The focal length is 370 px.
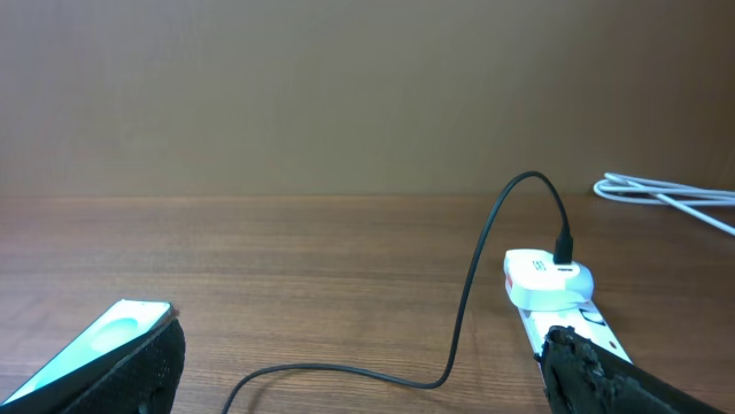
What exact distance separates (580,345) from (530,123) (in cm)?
55.5

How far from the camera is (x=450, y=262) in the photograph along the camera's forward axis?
1.470ft

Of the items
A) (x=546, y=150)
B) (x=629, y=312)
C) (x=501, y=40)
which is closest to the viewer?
(x=629, y=312)

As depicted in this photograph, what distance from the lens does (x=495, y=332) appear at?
343 millimetres

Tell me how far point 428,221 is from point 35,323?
18.78 inches

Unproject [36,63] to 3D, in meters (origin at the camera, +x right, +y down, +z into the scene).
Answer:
(-0.527, -0.229, 0.594)

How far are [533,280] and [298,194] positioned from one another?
0.433m

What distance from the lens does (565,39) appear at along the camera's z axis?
51.5 cm

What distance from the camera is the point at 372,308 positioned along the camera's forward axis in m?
0.382

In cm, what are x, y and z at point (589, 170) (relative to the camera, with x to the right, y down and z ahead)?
(36.4, -5.7, 59.5)

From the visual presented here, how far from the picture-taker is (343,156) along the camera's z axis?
0.620 m

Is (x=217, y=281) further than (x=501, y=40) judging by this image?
No

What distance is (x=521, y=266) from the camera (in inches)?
13.38

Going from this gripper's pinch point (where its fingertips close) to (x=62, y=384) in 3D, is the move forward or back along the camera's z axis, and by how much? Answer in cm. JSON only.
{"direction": "back", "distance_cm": 3.3}

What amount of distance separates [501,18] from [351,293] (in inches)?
16.53

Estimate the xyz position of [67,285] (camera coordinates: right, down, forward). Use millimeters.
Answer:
(-355, 95, 442)

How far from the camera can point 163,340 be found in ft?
0.280

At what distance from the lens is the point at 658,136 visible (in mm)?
562

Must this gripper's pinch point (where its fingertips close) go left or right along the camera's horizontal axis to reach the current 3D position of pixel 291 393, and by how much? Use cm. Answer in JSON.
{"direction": "left", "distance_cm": 5.8}

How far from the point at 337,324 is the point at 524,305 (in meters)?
0.174

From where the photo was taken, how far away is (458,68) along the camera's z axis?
54.3 centimetres

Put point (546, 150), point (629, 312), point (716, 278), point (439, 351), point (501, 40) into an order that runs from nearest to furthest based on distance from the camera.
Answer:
1. point (439, 351)
2. point (629, 312)
3. point (716, 278)
4. point (501, 40)
5. point (546, 150)

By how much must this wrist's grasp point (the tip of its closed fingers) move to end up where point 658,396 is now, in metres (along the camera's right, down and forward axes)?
(0.049, -0.004, -0.034)

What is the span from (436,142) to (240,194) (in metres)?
0.355

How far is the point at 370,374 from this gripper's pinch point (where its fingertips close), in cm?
23.8

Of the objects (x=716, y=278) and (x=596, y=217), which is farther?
(x=596, y=217)

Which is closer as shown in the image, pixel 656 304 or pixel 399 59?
pixel 656 304
